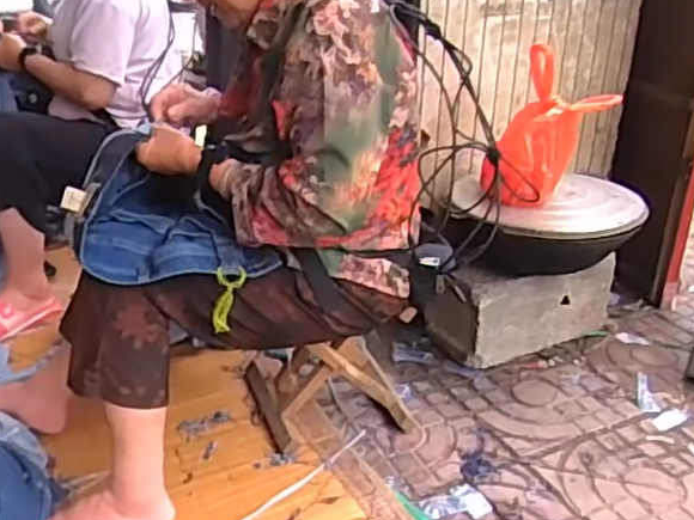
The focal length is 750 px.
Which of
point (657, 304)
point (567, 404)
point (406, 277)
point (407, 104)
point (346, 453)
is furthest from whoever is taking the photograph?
point (657, 304)

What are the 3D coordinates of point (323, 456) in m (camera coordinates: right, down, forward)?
(-0.040, 0.338, 1.294)

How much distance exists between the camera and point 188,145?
1061 mm

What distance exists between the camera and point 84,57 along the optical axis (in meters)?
1.70

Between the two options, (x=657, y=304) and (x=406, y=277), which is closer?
(x=406, y=277)

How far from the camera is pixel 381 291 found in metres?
1.17

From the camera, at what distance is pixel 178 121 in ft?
3.83

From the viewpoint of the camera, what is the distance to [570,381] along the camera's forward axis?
1.50 meters

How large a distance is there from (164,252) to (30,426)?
545 mm

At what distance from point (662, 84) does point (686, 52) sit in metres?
0.10

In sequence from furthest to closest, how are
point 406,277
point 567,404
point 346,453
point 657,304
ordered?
point 657,304 > point 567,404 > point 346,453 > point 406,277

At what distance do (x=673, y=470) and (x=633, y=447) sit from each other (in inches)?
3.05

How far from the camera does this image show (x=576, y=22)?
1.60 metres

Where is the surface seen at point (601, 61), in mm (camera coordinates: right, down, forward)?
(579, -452, 1676)

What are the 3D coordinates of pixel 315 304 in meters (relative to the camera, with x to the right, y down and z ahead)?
(-0.047, 0.066, 1.128)

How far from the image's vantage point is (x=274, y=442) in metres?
1.33

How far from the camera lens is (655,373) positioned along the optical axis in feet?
4.98

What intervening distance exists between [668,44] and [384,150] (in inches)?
35.69

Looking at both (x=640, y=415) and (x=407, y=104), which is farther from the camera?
(x=640, y=415)

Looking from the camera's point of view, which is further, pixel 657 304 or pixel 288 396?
pixel 657 304

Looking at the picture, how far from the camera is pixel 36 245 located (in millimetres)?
1714

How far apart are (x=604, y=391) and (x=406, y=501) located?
51.3cm

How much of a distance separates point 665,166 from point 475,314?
1.929ft
